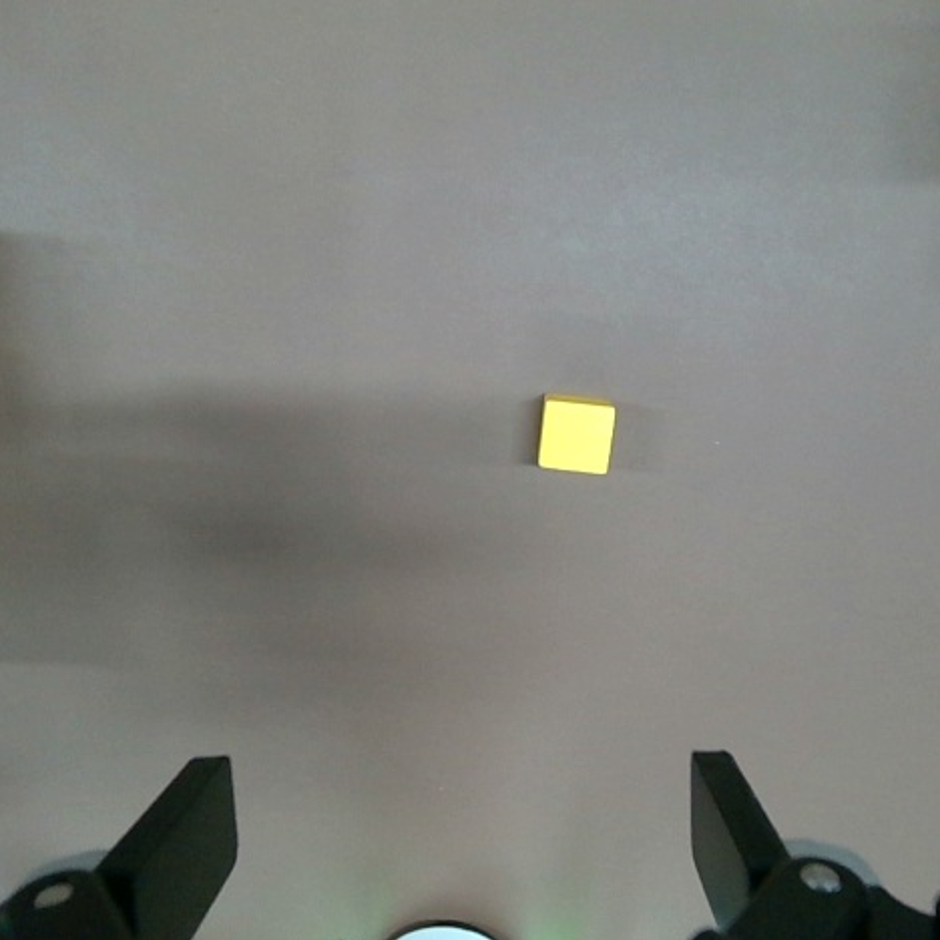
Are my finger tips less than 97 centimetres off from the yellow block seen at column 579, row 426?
Yes.
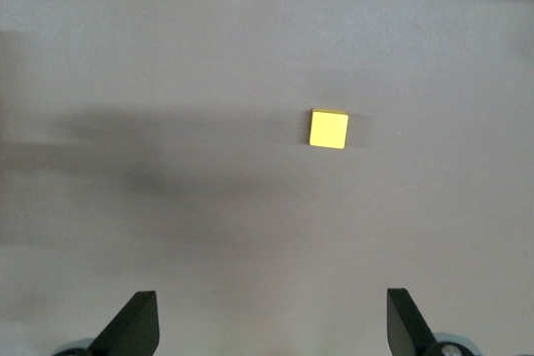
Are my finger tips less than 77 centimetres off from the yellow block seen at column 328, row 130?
Yes.
